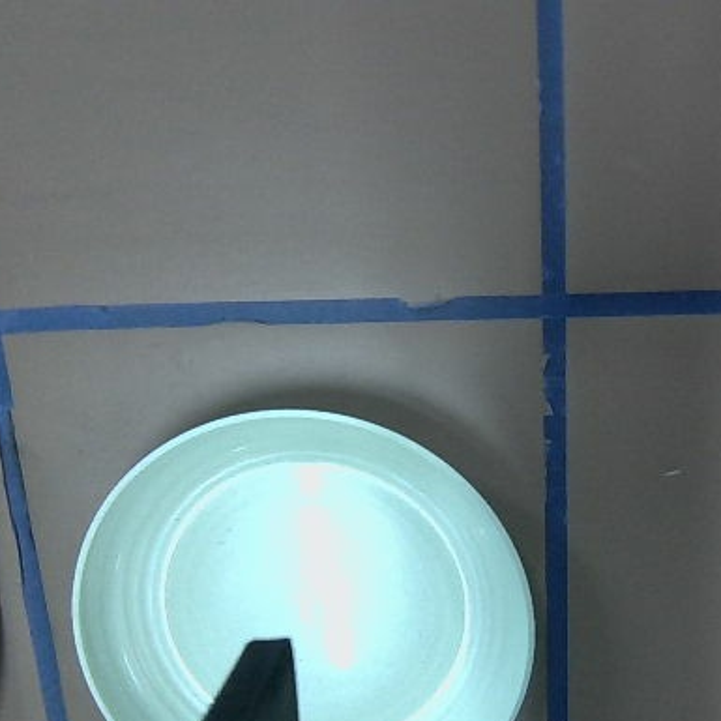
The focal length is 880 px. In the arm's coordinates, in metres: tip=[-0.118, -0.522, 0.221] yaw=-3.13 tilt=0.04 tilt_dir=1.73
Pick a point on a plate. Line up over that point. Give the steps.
Plate: pixel (315, 529)
Going straight down, the gripper lands at: (529, 412)
Offset right in the image ≈ -0.094 m
Offset up in the image ≈ -0.049 m
Image right, in the arm's axes = (cos(yaw), sin(yaw)) = (cos(-3.13), sin(-3.13)) = (-1.000, -0.012)
Image up, in the arm's axes = (-sin(yaw), cos(yaw)) = (0.012, -1.000)
Move = offset right · image right + offset up · image up = -0.094 · (-1.000, -0.012) + (-0.049) · (0.012, -1.000) = (0.093, 0.050) m
New position = tip + move = (-0.118, -0.522) + (0.093, 0.050) = (-0.025, -0.472) m
Length of the move = √(0.093² + 0.050²) = 0.106 m
Lined up before moving (within 0.02 m)? 0.106 ≥ 0.02, so no
